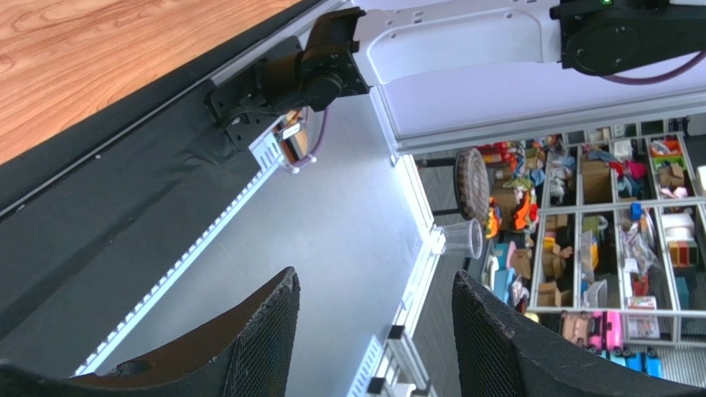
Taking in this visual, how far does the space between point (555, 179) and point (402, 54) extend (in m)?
5.222

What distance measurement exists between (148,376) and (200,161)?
0.439 m

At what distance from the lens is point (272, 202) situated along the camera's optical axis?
0.572 metres

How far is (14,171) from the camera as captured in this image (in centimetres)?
34.1

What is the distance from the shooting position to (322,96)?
19.70 inches

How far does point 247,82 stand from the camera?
1.766 feet

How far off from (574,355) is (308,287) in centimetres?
55.7

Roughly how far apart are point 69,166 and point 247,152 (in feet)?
0.648

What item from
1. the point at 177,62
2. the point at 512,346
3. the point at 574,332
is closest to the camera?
the point at 512,346

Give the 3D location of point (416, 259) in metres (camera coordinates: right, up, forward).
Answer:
(0.131, -0.125, 0.942)

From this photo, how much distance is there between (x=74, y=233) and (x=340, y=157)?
1.357ft

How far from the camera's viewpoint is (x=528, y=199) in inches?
170.97

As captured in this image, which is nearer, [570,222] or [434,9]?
[434,9]

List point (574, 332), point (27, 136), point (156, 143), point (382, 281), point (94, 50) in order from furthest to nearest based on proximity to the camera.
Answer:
1. point (574, 332)
2. point (382, 281)
3. point (156, 143)
4. point (94, 50)
5. point (27, 136)

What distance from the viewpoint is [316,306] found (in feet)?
2.061

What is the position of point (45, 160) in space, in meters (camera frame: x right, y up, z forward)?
(-0.229, 0.028, 0.359)

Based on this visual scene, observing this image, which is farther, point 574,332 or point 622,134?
point 622,134

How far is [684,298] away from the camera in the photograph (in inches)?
151.66

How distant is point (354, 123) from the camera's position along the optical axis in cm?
76.6

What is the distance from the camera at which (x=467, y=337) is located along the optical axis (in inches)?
4.59

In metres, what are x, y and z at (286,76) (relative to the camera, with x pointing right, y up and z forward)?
(-0.073, 0.135, 0.527)

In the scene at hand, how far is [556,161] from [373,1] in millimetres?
5195

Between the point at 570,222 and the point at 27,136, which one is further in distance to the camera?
the point at 570,222
